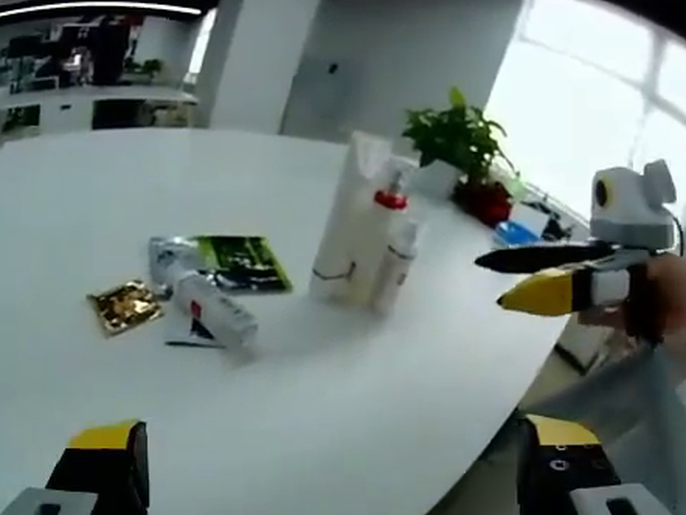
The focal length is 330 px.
### The red collar @ x=388, y=200 from the gold packet @ x=124, y=306, distance, in inches?
11.3

### What's nearer the camera in this picture, the red collar @ x=388, y=200 or point x=360, y=78?
red collar @ x=388, y=200

### what's the real distance the tall white tube @ x=342, y=221 to point x=360, y=78
(Unit: inches)
117.9

### Give me the depth of the gold packet @ x=124, y=306. (Unit: inches)
10.2

### The tall white tube @ x=342, y=221 and the white table @ x=308, y=414: which of them is farther from the lens?
tall white tube

### How far back is point x=142, y=51 relative to the potted plant @ x=463, y=143, as seen by the camera, in inches?
119.9

### How far away does the small white bottle @ x=396, y=269 sit from the point where this was shot, in inches?
13.7

